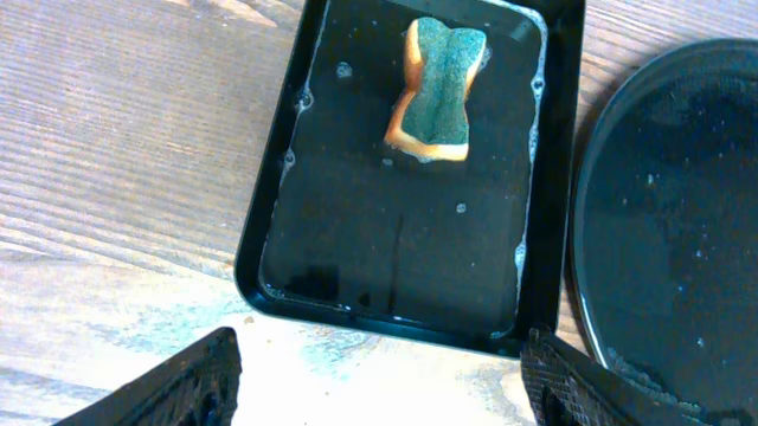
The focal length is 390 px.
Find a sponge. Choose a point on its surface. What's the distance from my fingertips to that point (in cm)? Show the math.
Where the fingertips would meet: at (378, 350), depth ~ 9.5 cm
Sponge: at (428, 130), depth ~ 24.4 cm
Ahead = object depth - fingertip depth = 24.4 - 9.5 = 14.9 cm
Right of the fingertips ~ 3.0 cm
Down from the fingertips ~ -8.7 cm
Straight-line distance = sqrt(ahead**2 + right**2 + down**2) = sqrt(14.9**2 + 3.0**2 + (-8.7)**2) = 17.5 cm
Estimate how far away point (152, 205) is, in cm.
23.4
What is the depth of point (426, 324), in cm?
24.9
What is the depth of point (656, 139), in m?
0.303
